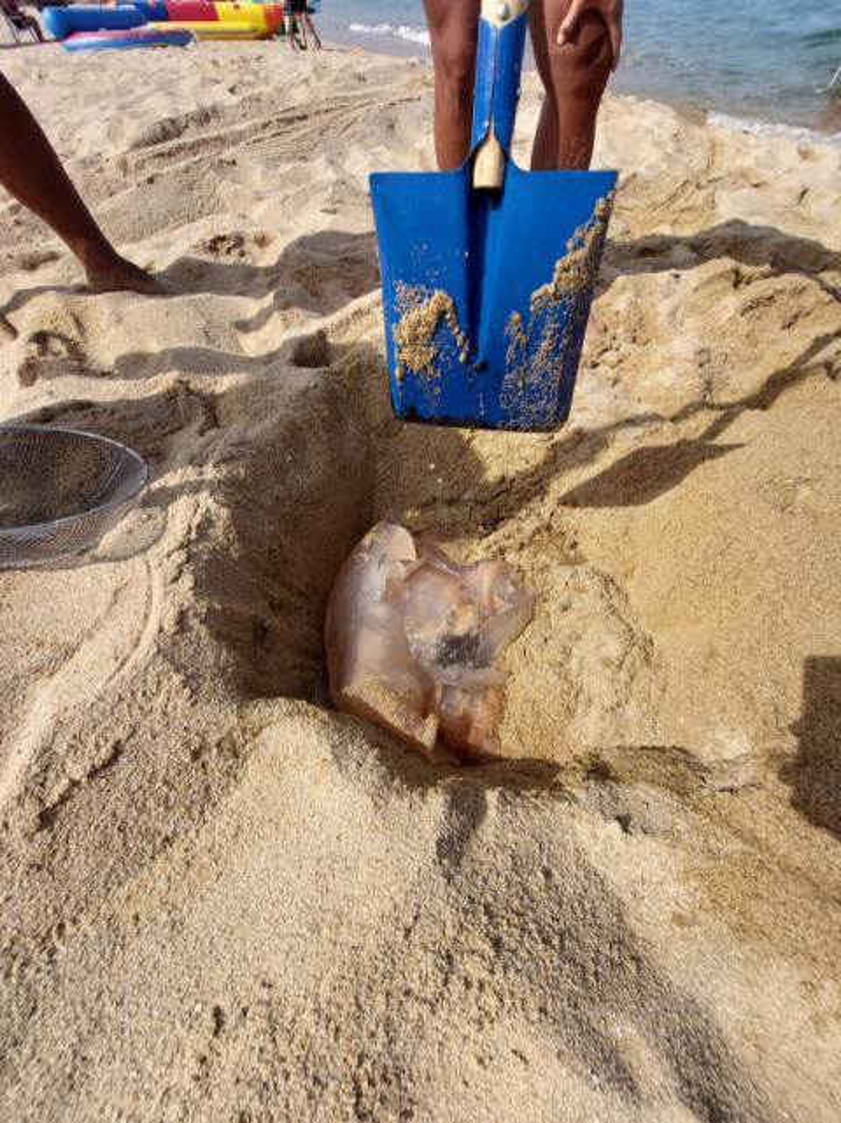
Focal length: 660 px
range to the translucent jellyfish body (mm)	771
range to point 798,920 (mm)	482
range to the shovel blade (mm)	713
